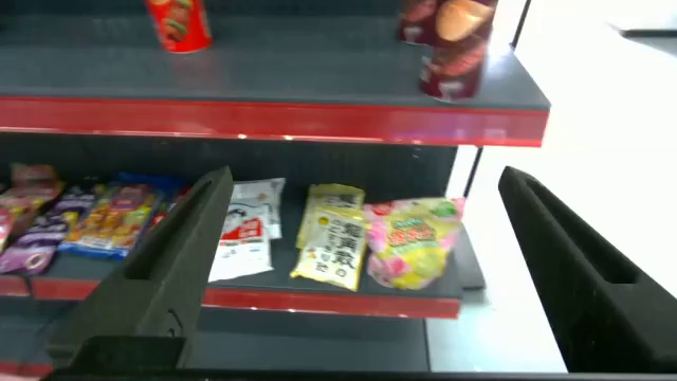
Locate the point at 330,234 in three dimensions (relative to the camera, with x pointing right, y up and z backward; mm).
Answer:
(-20, -91, -752)

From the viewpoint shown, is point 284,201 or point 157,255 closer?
point 157,255

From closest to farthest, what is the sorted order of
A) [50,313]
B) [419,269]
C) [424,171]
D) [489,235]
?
[419,269] → [424,171] → [50,313] → [489,235]

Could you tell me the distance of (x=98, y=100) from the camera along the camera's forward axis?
15.54 inches

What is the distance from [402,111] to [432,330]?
3.331 ft

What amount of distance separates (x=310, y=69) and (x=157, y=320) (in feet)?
1.351

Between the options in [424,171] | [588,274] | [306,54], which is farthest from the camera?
[424,171]

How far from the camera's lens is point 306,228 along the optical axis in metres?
0.773

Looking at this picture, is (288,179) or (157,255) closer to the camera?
(157,255)

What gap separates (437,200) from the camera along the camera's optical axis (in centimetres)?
58.1

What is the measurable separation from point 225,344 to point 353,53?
2.917 ft

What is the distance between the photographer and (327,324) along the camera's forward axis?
1.033 meters

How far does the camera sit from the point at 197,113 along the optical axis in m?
0.390

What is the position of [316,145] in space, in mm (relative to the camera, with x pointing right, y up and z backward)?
(-53, 108, -803)

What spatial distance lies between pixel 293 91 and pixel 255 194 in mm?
440

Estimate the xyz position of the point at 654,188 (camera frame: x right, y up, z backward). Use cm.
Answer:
(147.3, 1.9, -164.6)

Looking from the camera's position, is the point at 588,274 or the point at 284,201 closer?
the point at 588,274

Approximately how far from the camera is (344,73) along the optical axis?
430 millimetres

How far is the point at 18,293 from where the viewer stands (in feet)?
2.402

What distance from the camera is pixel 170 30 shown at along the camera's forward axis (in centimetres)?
46.3

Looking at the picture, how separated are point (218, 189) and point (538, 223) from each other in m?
0.097

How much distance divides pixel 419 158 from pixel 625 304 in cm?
76.3

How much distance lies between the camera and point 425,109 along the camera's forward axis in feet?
1.229
